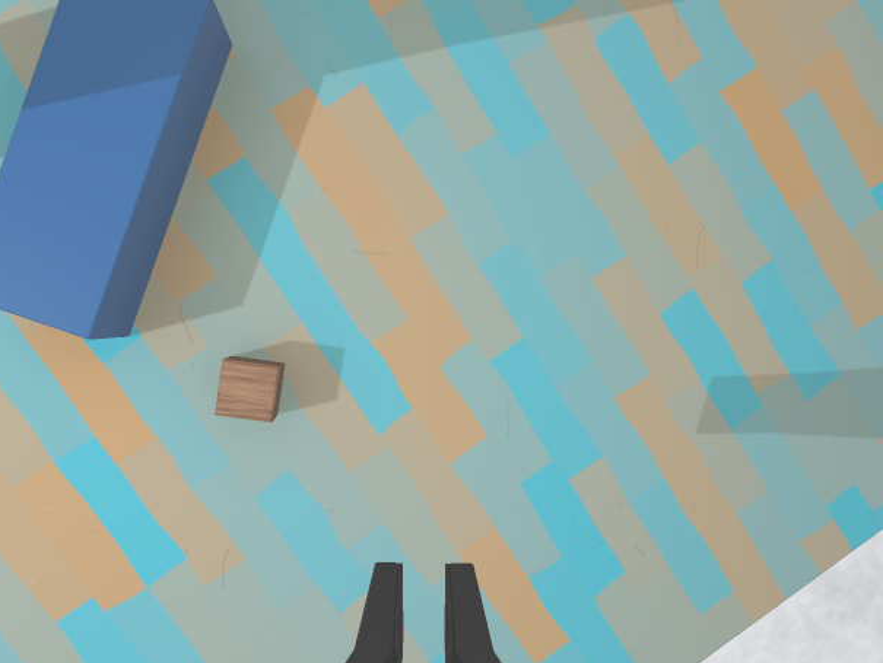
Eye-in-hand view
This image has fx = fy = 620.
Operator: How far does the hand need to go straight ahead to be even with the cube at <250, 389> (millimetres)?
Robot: 92 millimetres from the fingertips.
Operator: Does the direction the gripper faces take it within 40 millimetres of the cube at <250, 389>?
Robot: no
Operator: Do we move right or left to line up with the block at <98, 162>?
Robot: Easy: left.
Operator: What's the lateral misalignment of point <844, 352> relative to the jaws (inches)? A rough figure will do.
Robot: That's 7 inches to the right.
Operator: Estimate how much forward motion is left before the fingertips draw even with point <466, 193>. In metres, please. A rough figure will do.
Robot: Roughly 0.14 metres ahead of the tips.
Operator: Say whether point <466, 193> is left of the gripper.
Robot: no
